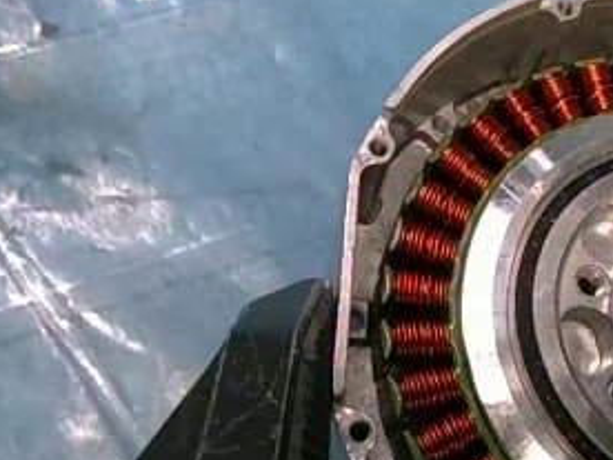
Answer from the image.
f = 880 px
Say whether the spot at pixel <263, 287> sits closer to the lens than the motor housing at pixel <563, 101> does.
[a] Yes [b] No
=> b
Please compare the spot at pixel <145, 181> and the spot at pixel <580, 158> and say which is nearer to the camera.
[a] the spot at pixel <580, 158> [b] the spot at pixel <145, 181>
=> a
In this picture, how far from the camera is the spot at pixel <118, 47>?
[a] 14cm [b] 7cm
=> a
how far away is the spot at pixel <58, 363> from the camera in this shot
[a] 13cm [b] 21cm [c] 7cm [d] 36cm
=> a
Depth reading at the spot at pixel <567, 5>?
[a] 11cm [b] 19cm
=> a
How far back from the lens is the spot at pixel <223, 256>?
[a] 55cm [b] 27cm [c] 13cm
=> c
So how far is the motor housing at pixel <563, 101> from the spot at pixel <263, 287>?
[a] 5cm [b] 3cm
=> a
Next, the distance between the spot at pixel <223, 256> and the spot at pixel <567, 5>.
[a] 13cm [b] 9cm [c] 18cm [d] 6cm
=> d
